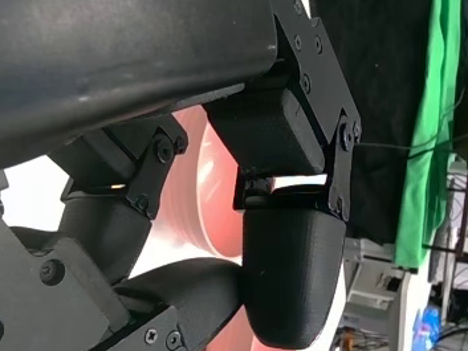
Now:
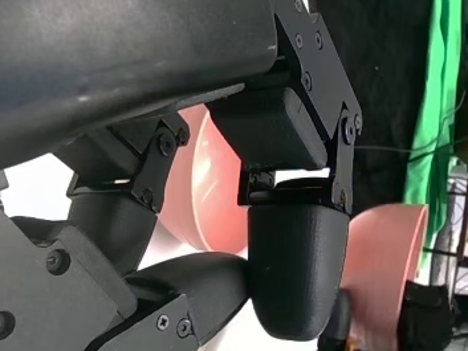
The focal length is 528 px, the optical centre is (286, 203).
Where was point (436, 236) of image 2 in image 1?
[435, 232]
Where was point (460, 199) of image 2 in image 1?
[459, 195]
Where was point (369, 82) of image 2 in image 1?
[368, 79]
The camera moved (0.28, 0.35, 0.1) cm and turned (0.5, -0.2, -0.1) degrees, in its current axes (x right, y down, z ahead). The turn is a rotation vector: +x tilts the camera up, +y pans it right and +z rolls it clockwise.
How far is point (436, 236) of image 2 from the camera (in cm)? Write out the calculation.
Match in image 1: (435, 232)
Lens distortion: small
Without the rotation = (435, 232) rotated by (-0.5, 0.2, 0.1) degrees = (437, 237)
Disparity in x = 437 - 436 = 1 px, too small to triangulate
Estimated depth ≈ 129.6 cm
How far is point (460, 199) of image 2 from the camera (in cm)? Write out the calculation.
Match in image 1: (459, 195)
Lens distortion: small
Without the rotation = (459, 195) rotated by (-0.5, 0.2, 0.1) degrees = (461, 200)
Disparity in x = 461 - 460 = 1 px, too small to triangulate
Estimated depth ≈ 127.9 cm
